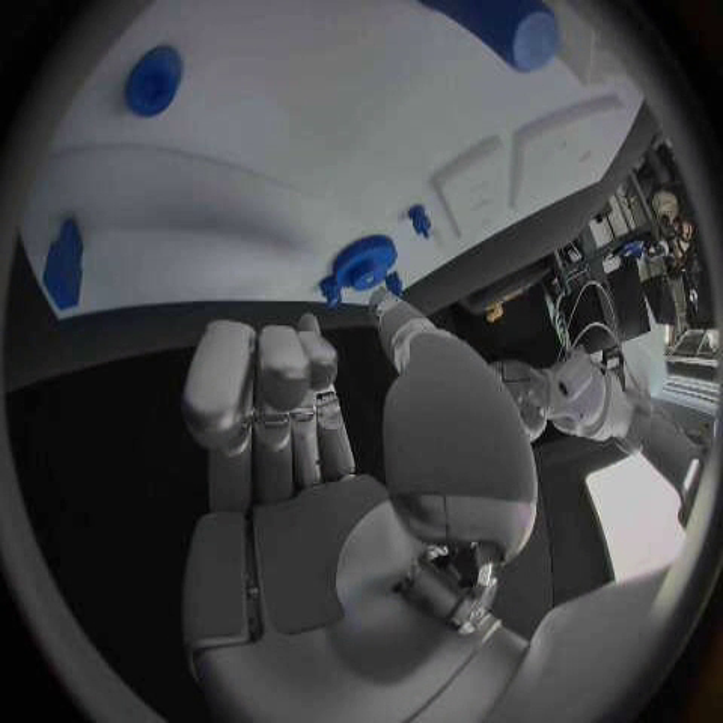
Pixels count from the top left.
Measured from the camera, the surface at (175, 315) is 14cm away.
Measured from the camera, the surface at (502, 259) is 34cm away.
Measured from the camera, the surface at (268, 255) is 13cm away.
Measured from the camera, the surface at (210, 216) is 8cm away.
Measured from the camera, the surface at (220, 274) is 12cm away.
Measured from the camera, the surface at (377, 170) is 9cm away.
